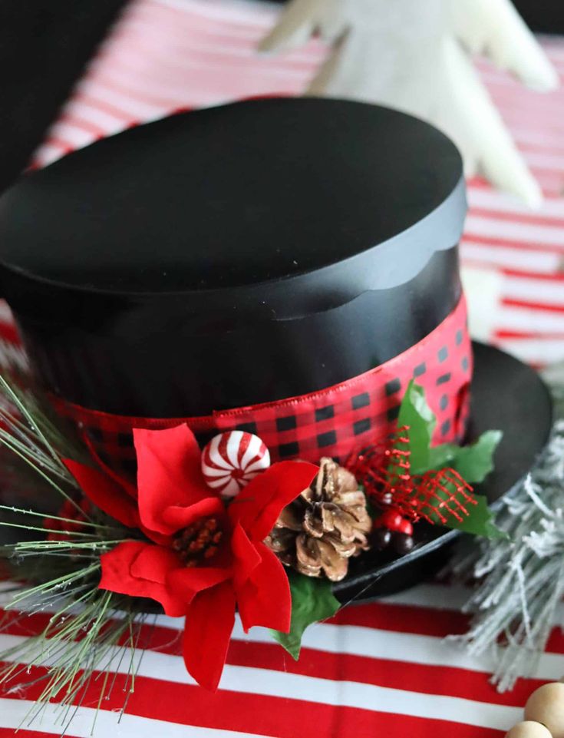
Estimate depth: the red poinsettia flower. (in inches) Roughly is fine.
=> 19 inches
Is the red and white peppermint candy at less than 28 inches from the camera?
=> yes
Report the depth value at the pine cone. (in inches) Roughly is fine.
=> 18 inches
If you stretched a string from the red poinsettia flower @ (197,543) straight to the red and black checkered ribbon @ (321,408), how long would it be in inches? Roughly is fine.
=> 3 inches
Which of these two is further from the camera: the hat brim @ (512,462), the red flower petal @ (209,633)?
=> the hat brim
